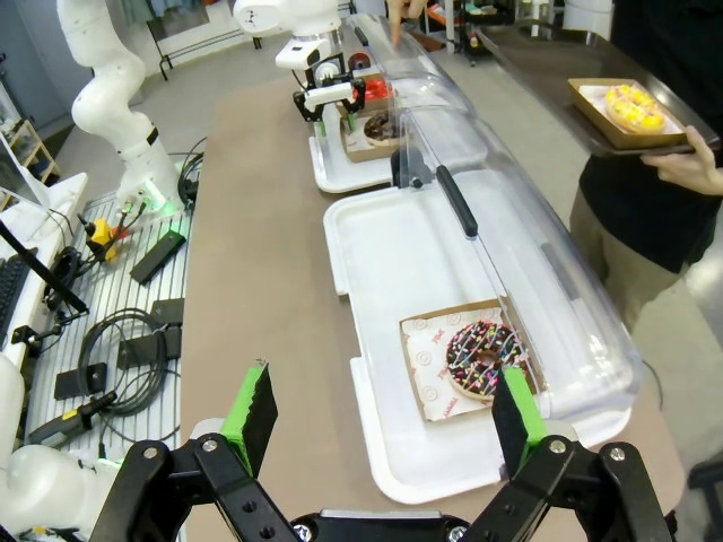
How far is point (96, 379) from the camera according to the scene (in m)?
0.688

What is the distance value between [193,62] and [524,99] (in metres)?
2.767

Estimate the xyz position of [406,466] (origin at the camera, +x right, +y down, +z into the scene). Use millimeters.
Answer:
(46, 200, 407)

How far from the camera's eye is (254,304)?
581 millimetres

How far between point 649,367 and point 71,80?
4.281m

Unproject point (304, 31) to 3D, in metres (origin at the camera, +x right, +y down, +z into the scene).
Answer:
(-0.096, -0.408, 0.589)

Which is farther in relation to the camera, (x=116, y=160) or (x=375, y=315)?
(x=116, y=160)

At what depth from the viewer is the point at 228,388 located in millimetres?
503

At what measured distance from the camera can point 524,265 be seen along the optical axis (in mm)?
342

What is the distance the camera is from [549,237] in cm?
37.2

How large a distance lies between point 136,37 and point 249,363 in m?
3.511

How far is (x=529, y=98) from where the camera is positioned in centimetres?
230.2

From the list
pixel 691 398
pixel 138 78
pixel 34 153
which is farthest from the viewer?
pixel 34 153

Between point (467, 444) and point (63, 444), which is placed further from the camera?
point (63, 444)

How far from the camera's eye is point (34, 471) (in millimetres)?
334

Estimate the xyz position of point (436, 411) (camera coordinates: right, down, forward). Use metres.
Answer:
(0.082, 0.148, 0.440)

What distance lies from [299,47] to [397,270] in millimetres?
403

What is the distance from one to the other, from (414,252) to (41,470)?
0.584 metres

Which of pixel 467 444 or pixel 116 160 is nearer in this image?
pixel 467 444

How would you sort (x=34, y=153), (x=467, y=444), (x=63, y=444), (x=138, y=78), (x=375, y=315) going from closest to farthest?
(x=467, y=444) → (x=375, y=315) → (x=63, y=444) → (x=138, y=78) → (x=34, y=153)

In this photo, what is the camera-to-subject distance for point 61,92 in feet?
8.750

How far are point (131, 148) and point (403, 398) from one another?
83.1cm

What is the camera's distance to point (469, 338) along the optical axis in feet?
1.497
